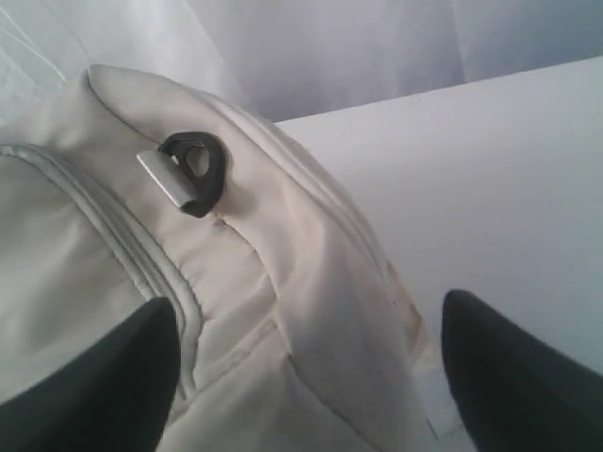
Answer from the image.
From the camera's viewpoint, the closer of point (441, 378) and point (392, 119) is point (441, 378).
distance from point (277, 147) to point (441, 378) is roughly 18.3 cm
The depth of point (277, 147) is 18.2 cm.
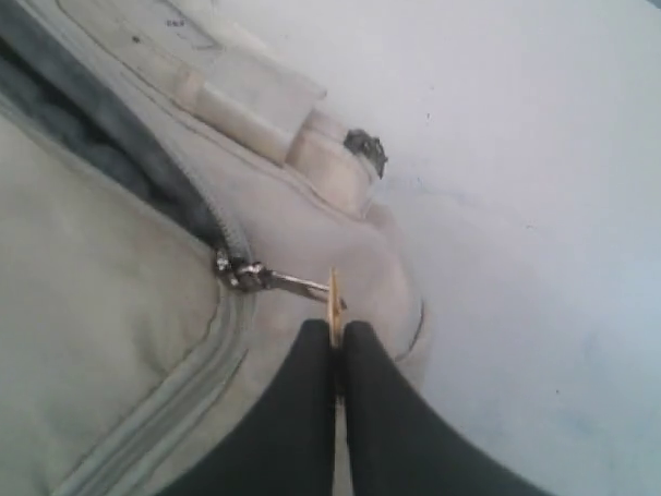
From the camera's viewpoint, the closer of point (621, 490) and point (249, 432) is point (249, 432).
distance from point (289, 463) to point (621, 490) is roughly 38.5 cm
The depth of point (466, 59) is 42.7 cm.
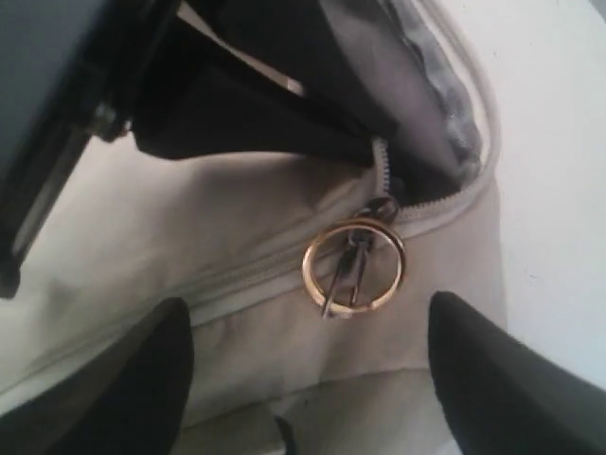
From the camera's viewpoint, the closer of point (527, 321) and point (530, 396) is point (530, 396).
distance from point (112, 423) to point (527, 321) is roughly 38.2 cm
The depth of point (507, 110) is 41.7 cm.
